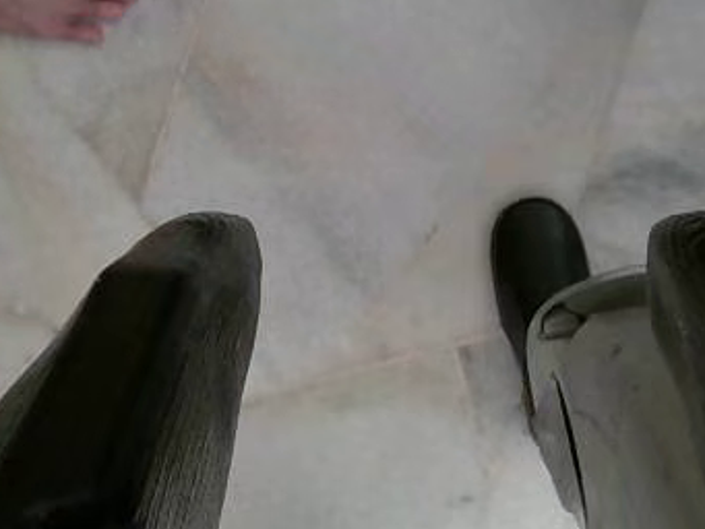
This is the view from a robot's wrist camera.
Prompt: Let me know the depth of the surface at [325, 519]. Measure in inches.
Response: 27.2 in

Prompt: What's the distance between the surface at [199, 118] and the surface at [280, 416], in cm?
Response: 24.5 cm

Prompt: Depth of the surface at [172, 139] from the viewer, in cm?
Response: 66.4 cm

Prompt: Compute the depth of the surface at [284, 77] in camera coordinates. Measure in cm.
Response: 64.5 cm

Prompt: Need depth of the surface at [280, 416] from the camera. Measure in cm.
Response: 68.2 cm

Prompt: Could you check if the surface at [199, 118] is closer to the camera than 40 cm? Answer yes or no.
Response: no

